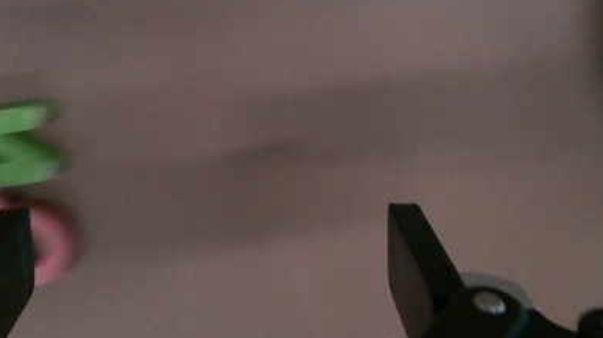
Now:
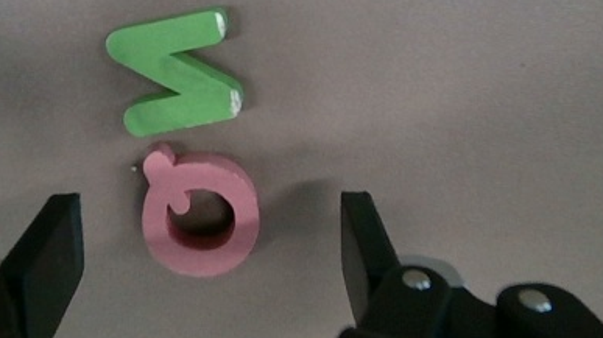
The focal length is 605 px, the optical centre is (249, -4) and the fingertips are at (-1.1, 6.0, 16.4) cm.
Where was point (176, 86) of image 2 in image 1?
[6, 156]
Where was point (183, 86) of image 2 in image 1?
[11, 156]
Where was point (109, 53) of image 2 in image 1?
out of view
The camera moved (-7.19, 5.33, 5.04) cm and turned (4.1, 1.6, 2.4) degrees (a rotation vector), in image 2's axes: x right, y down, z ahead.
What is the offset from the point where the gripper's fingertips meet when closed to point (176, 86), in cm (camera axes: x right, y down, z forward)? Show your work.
In image 1: (6, 156)
Lens distortion: small
Without the rotation = (6, 156) rotated by (-4.1, -1.6, -2.4) degrees = (-12, 216)
Parallax in x = -12 - 176 = -188 px
Pixels from centre = -12 - 249 = -261 px
Depth = (focal length * move right - pixels from centre * move ahead) / parallax = (605 * (-7.19) - (-261) * 5.04) / (-188) = (-4349.95 - (-1315.44)) / (-188) = -3034.51 / (-188) = 16.1 cm
Right of the camera = (x - centre x) * depth / focal length = (176 - 249) * 16.1 / 605 = -1.9 cm
Down from the camera = (y - centre y) * depth / focal length = (86 - (-4)) * 16.1 / 605 = 2.4 cm
From the fingertips = (right, down, depth) - fingertips = (-1.9, 2.4, 16.1) - (-1.1, 6.0, 16.4) = (-0.8, -3.6, -0.3) cm
Between the fingers? no
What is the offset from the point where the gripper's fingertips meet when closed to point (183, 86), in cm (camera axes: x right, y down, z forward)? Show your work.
In image 1: (11, 156)
Lens distortion: small
Without the rotation = (11, 156) rotated by (-4.1, -1.6, -2.4) degrees = (-6, 216)
Parallax in x = -6 - 183 = -189 px
Pixels from centre = -6 - 249 = -255 px
Depth = (focal length * move right - pixels from centre * move ahead) / parallax = (605 * (-7.19) - (-255) * 5.04) / (-189) = (-4349.95 - (-1285.2)) / (-189) = -3064.75 / (-189) = 16.2 cm
Right of the camera = (x - centre x) * depth / focal length = (183 - 249) * 16.2 / 605 = -1.8 cm
Down from the camera = (y - centre y) * depth / focal length = (86 - (-4)) * 16.2 / 605 = 2.4 cm
From the fingertips = (right, down, depth) - fingertips = (-1.8, 2.4, 16.2) - (-1.1, 6.0, 16.4) = (-0.7, -3.6, -0.2) cm
Between the fingers? no
